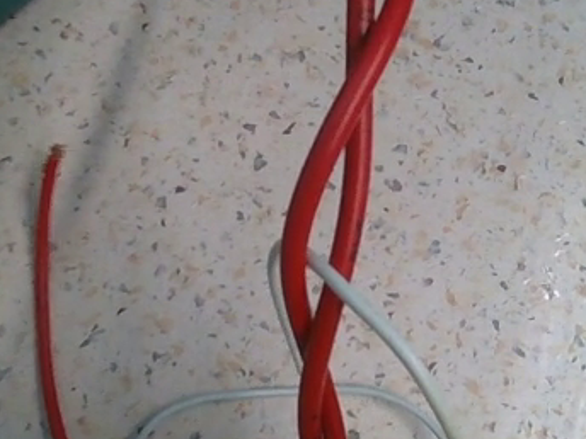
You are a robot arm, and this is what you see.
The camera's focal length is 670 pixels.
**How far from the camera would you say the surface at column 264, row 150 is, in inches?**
6.7 in

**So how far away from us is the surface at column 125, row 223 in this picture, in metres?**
0.163 m

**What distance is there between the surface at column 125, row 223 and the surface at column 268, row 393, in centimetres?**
5.5 cm

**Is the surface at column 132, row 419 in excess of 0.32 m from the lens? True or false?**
False

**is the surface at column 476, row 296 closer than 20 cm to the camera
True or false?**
True

